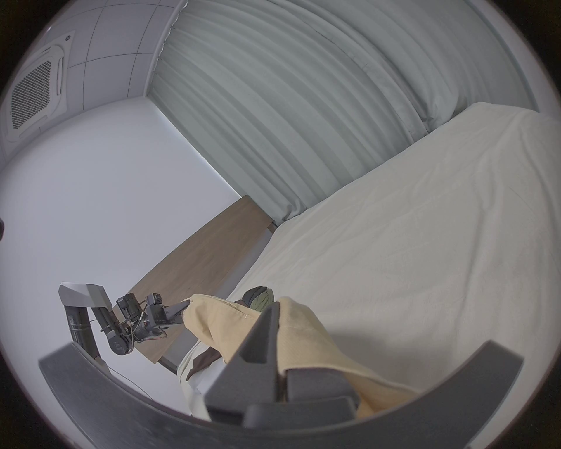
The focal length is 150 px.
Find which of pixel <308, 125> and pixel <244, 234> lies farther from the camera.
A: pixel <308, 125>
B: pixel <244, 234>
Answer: B
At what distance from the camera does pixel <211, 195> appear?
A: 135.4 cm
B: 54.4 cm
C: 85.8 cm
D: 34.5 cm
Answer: A
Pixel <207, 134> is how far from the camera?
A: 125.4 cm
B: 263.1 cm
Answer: A
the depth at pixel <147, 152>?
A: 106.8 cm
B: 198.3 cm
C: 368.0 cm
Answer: A
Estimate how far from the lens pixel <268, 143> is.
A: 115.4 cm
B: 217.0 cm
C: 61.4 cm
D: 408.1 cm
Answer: A
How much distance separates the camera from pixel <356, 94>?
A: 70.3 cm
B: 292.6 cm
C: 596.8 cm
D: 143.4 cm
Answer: A
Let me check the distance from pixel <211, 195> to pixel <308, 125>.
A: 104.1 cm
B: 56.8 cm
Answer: A
